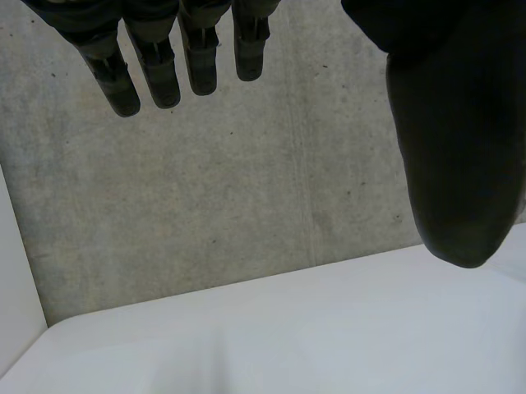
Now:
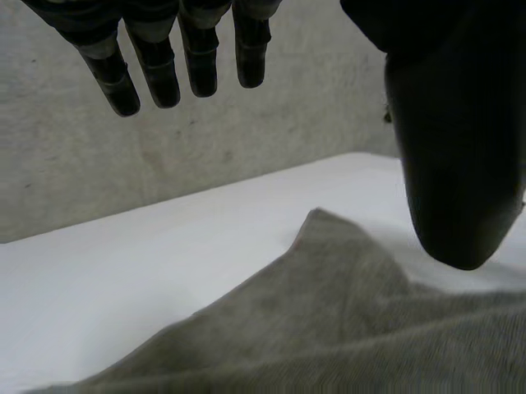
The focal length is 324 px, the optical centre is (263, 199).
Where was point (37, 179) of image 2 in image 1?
[221, 236]
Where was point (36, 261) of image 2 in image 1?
[220, 317]
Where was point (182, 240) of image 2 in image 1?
[365, 319]
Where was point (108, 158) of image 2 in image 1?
[282, 218]
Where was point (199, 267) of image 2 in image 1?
[399, 362]
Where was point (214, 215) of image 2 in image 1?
[394, 289]
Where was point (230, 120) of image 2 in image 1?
[403, 180]
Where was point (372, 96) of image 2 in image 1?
out of view
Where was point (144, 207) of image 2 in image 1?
[309, 268]
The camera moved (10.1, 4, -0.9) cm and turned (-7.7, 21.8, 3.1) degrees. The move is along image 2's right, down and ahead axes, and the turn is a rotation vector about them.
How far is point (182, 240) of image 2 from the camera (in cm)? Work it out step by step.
In image 1: (365, 319)
Lens distortion: small
Without the rotation = (365, 319) rotated by (7.7, -21.8, -3.1) degrees = (242, 265)
Disparity in x = 242 - 182 = 60 px
Pixels from centre = 242 - 263 = -21 px
Depth = (focal length * move right - pixels from centre * move ahead) / disparity = (324 * 10.1 - (-21) * (-0.9)) / 60 = (3272.4 - 18.9) / 60 = 3253.5 / 60 = 54.2 cm
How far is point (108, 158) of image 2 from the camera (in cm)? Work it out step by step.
In image 1: (282, 218)
Lens distortion: small
Without the rotation = (282, 218) rotated by (7.7, -21.8, -3.1) degrees = (155, 176)
Disparity in x = 155 - 108 = 47 px
Pixels from centre = 155 - 263 = -108 px
Depth = (focal length * move right - pixels from centre * move ahead) / disparity = (324 * 10.1 - (-108) * (-0.9)) / 47 = (3272.4 - 97.2) / 47 = 3175.2 / 47 = 67.6 cm
